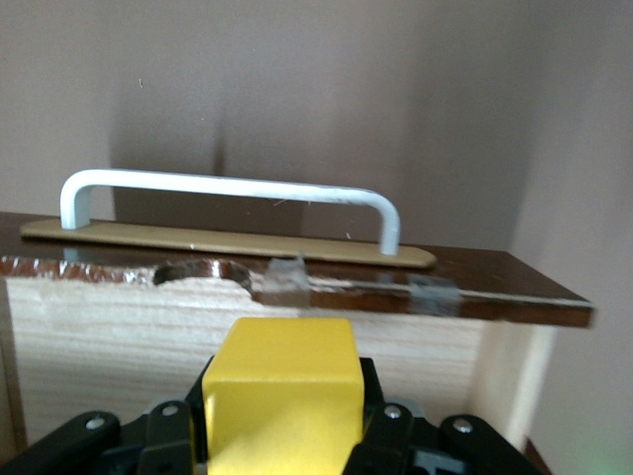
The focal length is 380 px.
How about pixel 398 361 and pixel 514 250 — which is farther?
pixel 514 250

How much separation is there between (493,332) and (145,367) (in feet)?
0.73

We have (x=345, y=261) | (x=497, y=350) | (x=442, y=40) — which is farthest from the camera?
(x=442, y=40)

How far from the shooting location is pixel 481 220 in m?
0.34

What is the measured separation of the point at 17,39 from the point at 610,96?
18.78 inches

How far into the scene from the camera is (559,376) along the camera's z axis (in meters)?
0.38

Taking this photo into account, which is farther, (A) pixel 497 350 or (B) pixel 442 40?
(B) pixel 442 40

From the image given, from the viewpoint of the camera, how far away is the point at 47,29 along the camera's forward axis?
0.30 meters

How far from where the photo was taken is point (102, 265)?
0.538 feet

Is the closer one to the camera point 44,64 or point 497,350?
point 497,350

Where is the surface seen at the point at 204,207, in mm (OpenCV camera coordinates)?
(-102, -28, 340)

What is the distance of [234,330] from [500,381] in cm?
16.6

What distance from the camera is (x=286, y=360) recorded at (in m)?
0.13

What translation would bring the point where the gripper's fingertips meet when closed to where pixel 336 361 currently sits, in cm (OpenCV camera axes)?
(1.7, -1.9, -3.6)

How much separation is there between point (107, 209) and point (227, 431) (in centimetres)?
29.1

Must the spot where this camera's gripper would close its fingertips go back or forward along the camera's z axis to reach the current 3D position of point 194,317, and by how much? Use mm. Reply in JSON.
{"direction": "forward", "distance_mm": 76}

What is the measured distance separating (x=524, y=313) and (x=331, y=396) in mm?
93

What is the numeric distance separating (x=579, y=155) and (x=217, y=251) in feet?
1.01

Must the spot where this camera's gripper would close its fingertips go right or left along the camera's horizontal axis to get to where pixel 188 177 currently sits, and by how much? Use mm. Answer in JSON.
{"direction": "left", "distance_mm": 54}

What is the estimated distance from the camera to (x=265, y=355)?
5.10 inches

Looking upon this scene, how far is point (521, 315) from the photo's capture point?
15.8 centimetres

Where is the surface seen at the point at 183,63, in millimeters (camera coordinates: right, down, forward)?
(-109, -141, 306)

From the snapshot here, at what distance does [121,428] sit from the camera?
111mm

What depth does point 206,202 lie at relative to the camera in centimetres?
33.9

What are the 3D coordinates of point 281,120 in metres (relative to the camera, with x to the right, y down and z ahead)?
(-0.031, -0.098, 0.317)

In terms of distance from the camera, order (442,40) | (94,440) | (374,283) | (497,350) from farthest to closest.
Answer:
(442,40) → (497,350) → (374,283) → (94,440)

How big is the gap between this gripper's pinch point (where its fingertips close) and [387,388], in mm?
106
